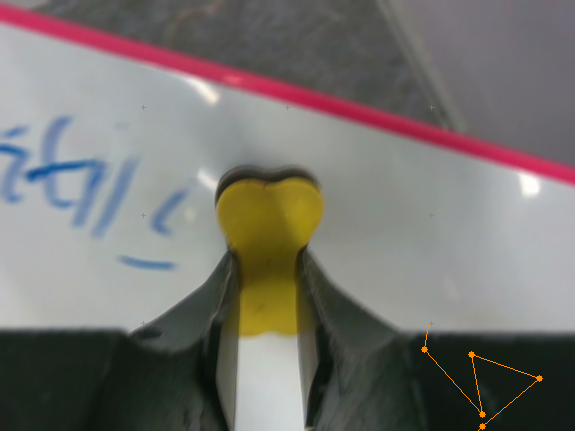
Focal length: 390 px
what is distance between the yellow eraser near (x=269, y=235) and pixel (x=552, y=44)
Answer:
11.3 inches
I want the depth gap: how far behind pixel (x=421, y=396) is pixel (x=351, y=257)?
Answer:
5.9 inches
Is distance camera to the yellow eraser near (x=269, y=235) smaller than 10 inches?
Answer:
yes
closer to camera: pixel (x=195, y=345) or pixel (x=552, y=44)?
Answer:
pixel (x=195, y=345)
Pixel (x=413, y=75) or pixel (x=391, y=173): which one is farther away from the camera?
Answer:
pixel (x=413, y=75)
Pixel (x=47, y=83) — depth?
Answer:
6.2 inches
